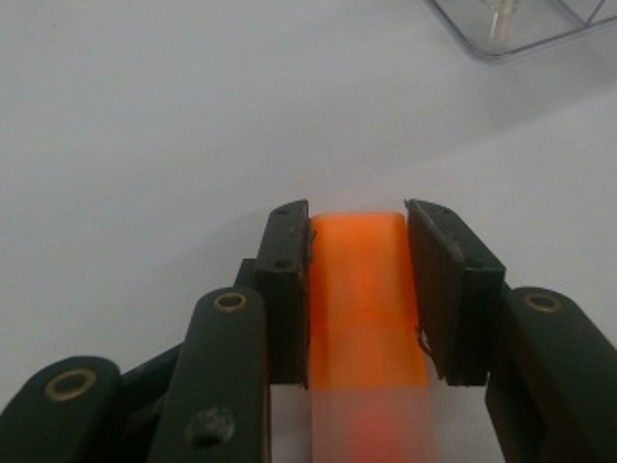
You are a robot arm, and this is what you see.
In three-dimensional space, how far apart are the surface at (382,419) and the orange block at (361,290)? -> 2.3 centimeters
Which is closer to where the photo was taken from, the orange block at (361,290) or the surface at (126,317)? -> the orange block at (361,290)
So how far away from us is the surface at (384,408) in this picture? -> 7.1 centimeters
